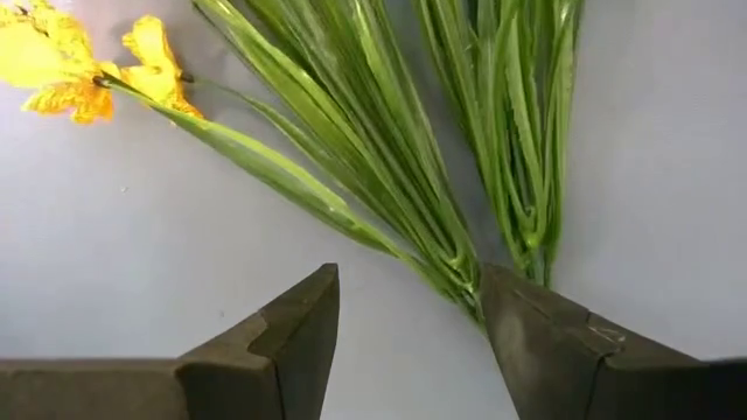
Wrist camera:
(1) Which way would you flick the yellow blossom at 81,64, left or right from the camera's view, to widen its gap to the green stems at 385,175?
Solution: left
(2) After releasing the green stems at 385,175, which way in the camera image should the wrist move to get to the yellow blossom at 81,64, left or right?
Solution: left
(3) If this image loads line by line from the top down, which of the green stems at 385,175 or the yellow blossom at 81,64 appears on screen first?
Solution: the yellow blossom
